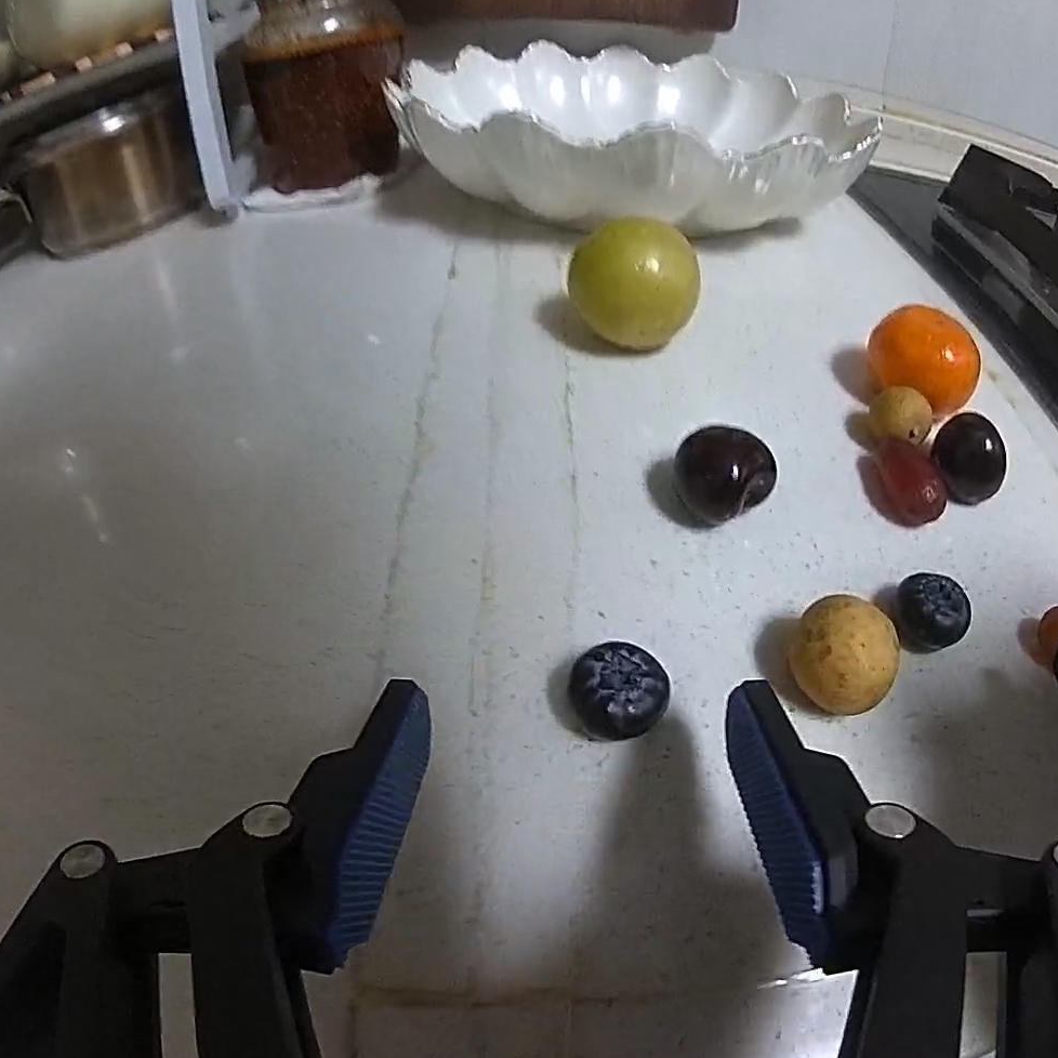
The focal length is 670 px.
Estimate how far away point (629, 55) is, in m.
0.415
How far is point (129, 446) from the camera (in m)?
0.202
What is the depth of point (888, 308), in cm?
28.1
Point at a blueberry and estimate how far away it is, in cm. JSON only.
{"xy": [618, 689], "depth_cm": 13.5}
